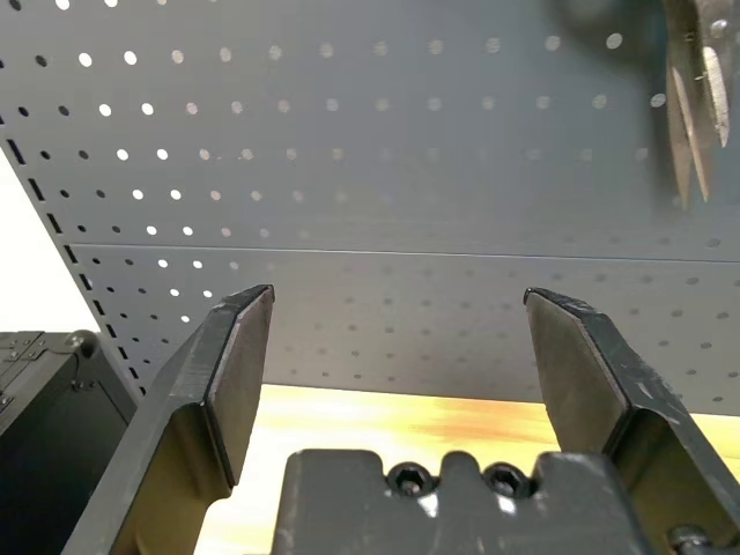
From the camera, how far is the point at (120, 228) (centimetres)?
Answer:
27.2 centimetres.
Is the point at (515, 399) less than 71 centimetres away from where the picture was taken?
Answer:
Yes.
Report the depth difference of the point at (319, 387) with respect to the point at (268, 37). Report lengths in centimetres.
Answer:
13.7 centimetres.
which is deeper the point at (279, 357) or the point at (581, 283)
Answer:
The point at (279, 357).
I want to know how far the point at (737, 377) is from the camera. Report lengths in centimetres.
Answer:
27.6 centimetres.
